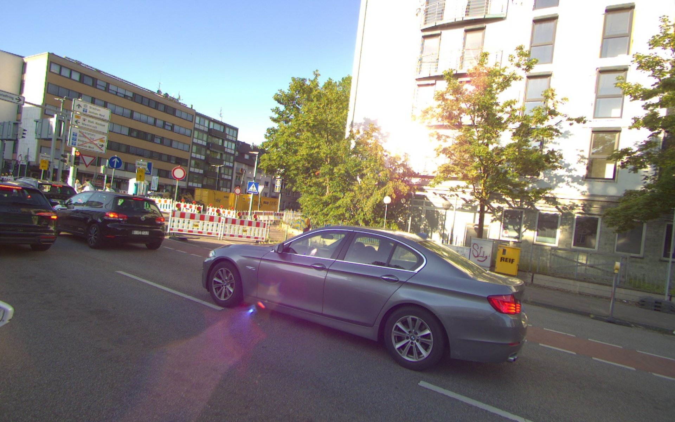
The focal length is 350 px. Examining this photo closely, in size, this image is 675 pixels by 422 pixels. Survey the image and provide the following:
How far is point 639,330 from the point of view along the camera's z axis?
8.13 meters

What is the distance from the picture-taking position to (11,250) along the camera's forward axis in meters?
7.38

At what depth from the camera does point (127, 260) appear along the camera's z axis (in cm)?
801

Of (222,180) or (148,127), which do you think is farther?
(222,180)

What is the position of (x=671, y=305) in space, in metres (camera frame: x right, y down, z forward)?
(9.66, 2.38, 10.08)

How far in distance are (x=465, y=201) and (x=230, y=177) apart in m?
67.5

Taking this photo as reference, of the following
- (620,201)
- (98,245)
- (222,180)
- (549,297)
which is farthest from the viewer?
(222,180)

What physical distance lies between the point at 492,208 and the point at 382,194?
255 inches

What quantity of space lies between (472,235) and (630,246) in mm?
6815

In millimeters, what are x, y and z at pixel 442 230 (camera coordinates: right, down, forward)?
(5834, 550, 19498)

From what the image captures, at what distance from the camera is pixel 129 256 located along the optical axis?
336 inches

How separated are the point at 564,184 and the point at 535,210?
1747 mm

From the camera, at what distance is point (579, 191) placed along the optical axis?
16.5 meters

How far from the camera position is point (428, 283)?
3.81 m

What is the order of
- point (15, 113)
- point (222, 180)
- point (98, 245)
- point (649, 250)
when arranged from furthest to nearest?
point (222, 180) > point (15, 113) > point (649, 250) > point (98, 245)

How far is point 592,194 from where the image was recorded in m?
16.3

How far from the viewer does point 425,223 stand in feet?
65.7

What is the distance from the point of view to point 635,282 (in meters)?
12.3

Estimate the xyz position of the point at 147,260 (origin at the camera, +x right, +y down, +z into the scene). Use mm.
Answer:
(-4608, 932, 8340)

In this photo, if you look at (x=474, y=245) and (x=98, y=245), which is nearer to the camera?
(x=98, y=245)

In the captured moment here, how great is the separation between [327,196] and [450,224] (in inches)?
276

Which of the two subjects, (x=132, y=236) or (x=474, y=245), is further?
(x=474, y=245)

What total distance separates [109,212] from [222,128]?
72.0m
